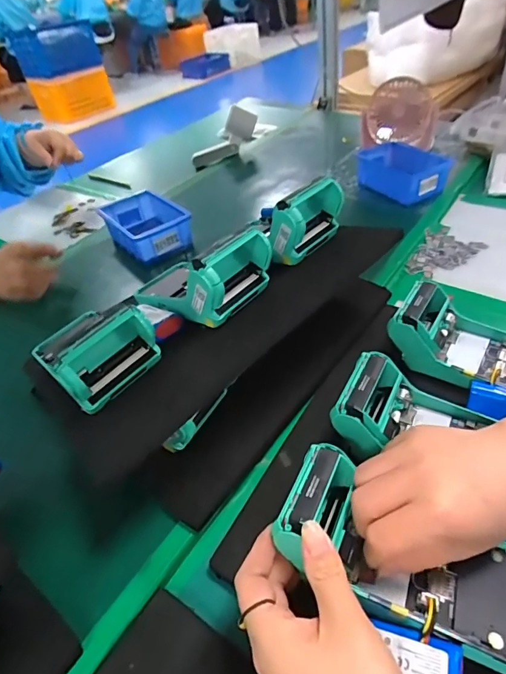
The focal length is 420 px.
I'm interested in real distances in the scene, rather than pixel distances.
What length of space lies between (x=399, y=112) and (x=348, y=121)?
326mm

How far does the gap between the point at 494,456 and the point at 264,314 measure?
8.27 inches

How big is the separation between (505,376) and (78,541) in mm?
395

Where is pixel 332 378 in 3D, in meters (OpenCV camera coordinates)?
(0.080, 0.040, 0.415)

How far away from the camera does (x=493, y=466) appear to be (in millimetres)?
252

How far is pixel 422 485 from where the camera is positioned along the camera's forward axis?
24.8 cm

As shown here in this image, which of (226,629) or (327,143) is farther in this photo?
(327,143)

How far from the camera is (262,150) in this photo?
891 millimetres

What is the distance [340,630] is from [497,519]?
0.108 metres

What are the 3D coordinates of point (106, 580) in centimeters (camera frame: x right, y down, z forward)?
(-10.6, 17.6, 31.8)

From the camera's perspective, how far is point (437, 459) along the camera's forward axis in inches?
10.07

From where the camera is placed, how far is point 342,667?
213 millimetres

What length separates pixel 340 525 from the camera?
27.4 cm

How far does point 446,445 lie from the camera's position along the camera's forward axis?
0.867ft

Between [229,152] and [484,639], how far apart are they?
913 millimetres

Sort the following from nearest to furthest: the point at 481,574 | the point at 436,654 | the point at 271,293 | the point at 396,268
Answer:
1. the point at 436,654
2. the point at 481,574
3. the point at 271,293
4. the point at 396,268

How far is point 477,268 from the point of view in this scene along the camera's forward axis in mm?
555

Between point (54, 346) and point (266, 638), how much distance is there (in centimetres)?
33.0

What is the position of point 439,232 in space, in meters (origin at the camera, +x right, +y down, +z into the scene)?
(0.285, -0.161, 0.618)

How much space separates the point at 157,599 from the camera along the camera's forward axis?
0.316 m

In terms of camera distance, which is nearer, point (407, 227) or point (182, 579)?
point (182, 579)

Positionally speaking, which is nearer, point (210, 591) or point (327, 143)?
point (210, 591)

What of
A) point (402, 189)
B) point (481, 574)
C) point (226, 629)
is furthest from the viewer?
point (402, 189)
